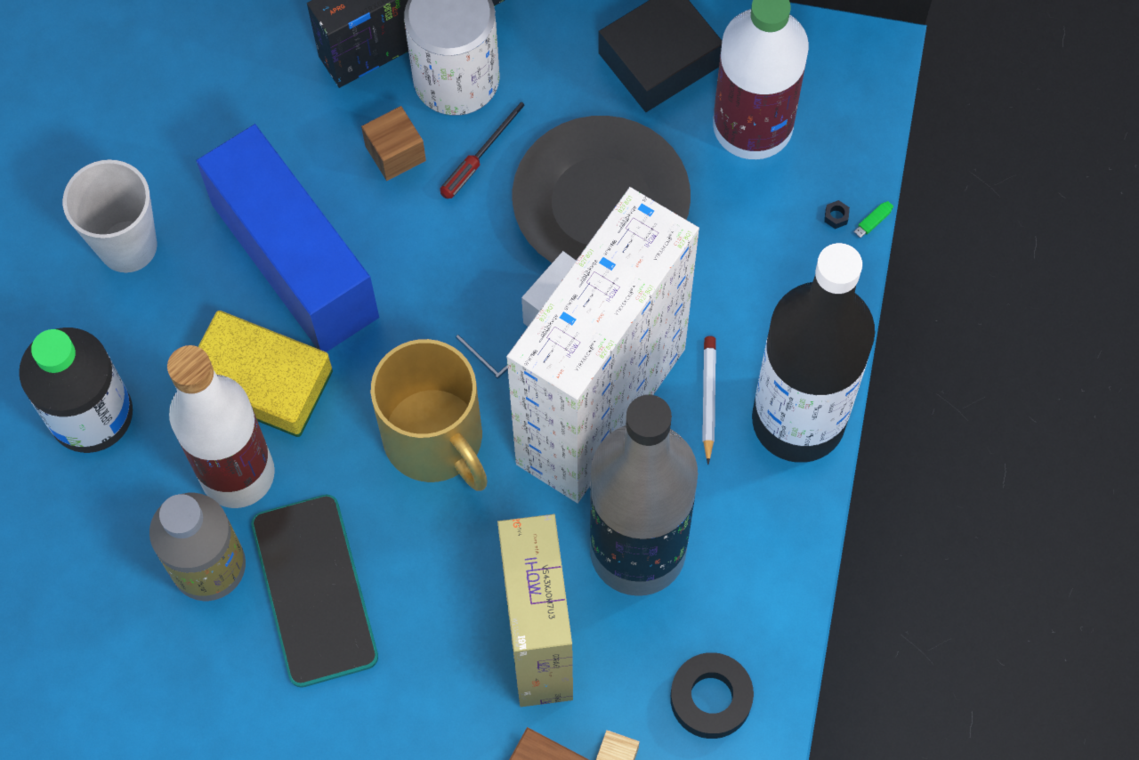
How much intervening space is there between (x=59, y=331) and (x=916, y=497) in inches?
44.09

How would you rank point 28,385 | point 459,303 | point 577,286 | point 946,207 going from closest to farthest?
point 577,286, point 28,385, point 459,303, point 946,207

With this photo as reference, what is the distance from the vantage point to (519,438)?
5.529 ft

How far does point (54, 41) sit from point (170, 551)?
52.3 cm

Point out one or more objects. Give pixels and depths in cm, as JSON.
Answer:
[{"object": "plug", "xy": [874, 219], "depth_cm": 182.3}, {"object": "bottle", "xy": [642, 501], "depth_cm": 152.3}]

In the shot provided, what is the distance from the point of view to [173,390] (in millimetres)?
1777

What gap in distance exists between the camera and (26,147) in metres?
1.859

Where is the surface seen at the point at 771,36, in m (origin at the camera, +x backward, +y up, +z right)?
(-1.702, 0.266, 0.157)

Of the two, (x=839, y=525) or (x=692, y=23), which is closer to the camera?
(x=839, y=525)

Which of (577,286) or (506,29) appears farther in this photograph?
(506,29)

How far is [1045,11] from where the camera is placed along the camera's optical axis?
2667mm

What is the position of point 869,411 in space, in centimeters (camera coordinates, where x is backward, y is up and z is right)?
(-247.8, -3.6, 34.0)

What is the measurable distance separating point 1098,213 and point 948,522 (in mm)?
429

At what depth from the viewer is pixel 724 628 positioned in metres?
1.702

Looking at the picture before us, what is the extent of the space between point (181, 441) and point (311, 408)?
16.4cm

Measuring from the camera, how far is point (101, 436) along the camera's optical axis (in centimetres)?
173.5

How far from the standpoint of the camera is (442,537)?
1.730 meters

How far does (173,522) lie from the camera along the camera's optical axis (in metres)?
1.600
